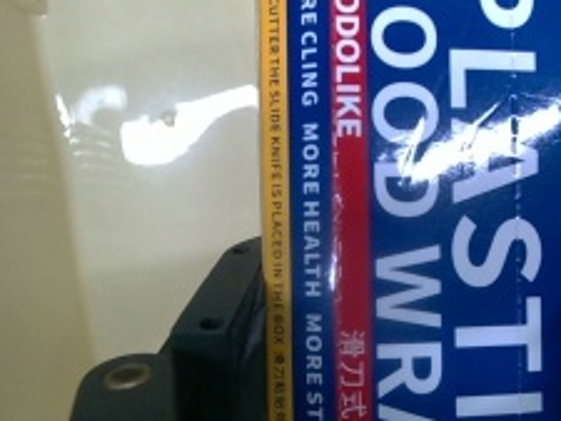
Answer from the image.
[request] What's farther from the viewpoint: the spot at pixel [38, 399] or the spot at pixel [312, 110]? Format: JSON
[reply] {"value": "spot at pixel [38, 399]"}
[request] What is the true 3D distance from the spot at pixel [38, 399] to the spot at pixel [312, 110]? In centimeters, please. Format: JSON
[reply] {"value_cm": 26.5}
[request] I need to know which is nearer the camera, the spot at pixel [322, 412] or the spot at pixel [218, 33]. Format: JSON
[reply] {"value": "spot at pixel [322, 412]"}
